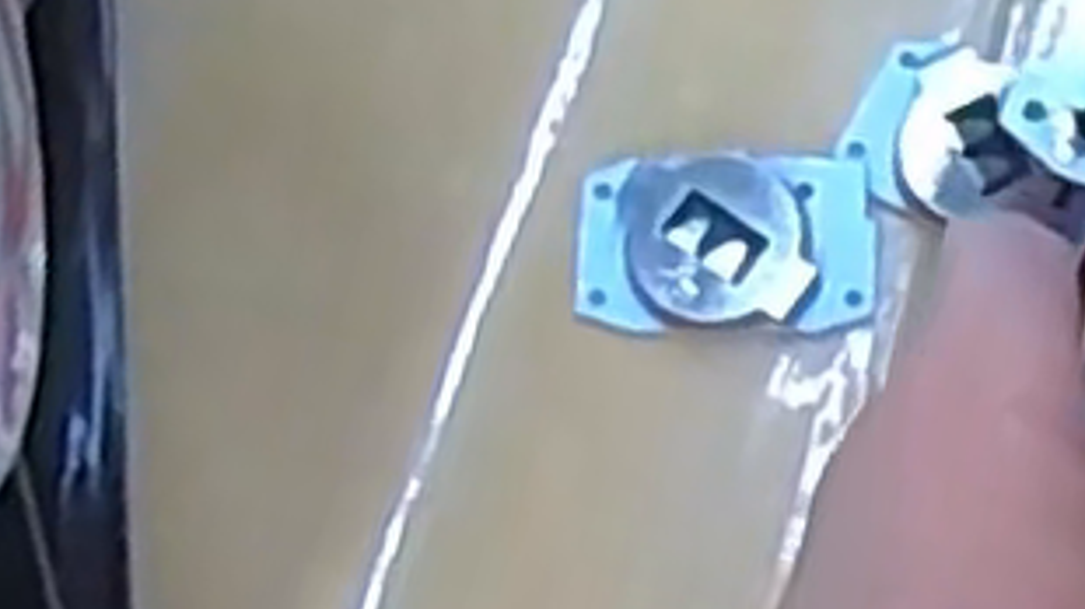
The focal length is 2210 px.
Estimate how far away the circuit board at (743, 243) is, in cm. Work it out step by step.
Edges: (575, 241), (878, 245)
Real size: about 3.0 cm
Apparent size = sqrt((878 - 575)^2 + (245 - 241)^2) = 303 px
Depth = focal length * real size / apparent size = 2210 * 3.0 / 303 = 21.9 cm
